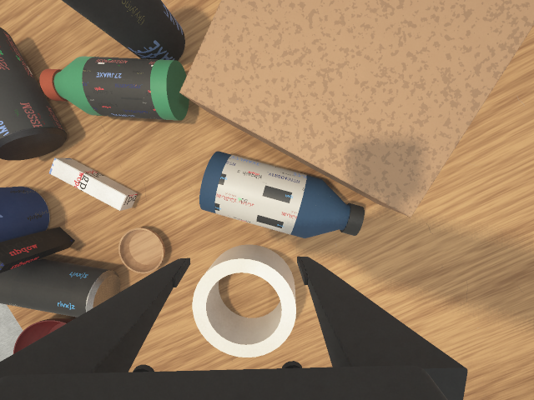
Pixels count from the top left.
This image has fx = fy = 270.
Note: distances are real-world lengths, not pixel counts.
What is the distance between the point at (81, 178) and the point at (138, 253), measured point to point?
around 0.10 m

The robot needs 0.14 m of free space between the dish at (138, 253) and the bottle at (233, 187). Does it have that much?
no

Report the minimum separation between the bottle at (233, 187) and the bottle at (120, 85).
around 0.05 m

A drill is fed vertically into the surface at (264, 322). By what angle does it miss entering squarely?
around 90 degrees

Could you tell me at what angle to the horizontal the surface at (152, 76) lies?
around 11 degrees

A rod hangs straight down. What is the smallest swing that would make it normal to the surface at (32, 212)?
around 90 degrees

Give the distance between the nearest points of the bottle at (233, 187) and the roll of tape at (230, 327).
around 0.03 m

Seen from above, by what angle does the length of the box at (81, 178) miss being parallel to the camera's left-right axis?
around 27 degrees

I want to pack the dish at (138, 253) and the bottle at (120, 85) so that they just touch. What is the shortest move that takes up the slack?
around 0.12 m

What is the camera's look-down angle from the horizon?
around 82 degrees

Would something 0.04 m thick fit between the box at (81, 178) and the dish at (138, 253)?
no

